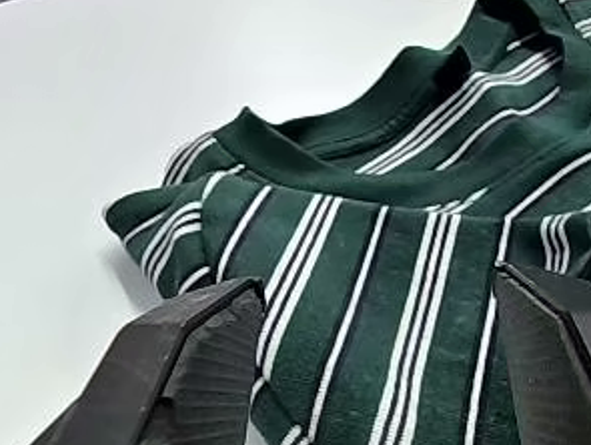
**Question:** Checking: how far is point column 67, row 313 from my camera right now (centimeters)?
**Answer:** Its depth is about 22.9 cm.

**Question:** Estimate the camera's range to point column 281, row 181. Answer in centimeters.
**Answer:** Around 24.1 cm.

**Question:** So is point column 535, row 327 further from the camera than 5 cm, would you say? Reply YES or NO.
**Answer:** YES

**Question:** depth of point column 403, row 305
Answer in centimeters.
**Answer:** 18.4 cm from the camera.

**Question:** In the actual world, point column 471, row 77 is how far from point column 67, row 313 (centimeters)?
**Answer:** About 19.8 cm, straight-line.

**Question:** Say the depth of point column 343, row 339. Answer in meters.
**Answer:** The depth is 0.177 m.

